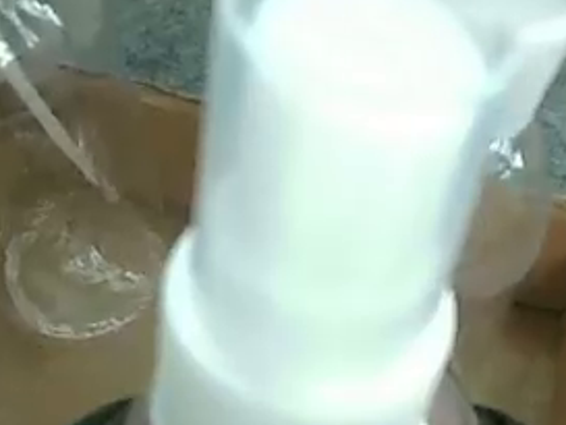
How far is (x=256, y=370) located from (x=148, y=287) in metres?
0.138

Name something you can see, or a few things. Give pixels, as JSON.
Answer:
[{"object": "capped bottle", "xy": [312, 229]}]

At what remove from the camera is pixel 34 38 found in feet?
0.455

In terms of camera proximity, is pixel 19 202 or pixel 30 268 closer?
pixel 19 202

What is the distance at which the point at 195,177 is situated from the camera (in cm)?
21.3

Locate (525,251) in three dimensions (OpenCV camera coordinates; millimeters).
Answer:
(36, 6, 139)

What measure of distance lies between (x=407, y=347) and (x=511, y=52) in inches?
1.63

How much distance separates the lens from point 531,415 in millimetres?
201

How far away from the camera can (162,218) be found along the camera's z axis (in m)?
0.211

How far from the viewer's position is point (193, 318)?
7.7cm

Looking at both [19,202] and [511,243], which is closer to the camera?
[511,243]

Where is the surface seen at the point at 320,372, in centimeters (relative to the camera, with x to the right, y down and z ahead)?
(0.3, 1.3, 7.4)

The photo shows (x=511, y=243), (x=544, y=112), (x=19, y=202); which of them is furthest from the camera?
(x=544, y=112)

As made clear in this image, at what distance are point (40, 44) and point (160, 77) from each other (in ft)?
0.364

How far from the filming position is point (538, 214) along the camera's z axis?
0.447 ft

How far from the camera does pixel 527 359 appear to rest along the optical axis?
207 millimetres

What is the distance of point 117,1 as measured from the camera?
263 mm

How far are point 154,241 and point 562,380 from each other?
0.094 meters
